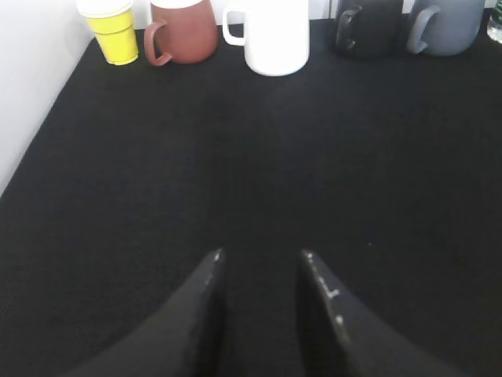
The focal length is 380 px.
Q1. If the end effector travels 59 cm straight along where it's pointed, does it stop short of the white cup seen at 274,34?
A1. No

Q2. Compute the x-y correction (end-effector frame, no approach) needed to point the gripper at the white cup seen at 274,34.
A2. Approximately 2.4 cm right and 6.6 cm up.

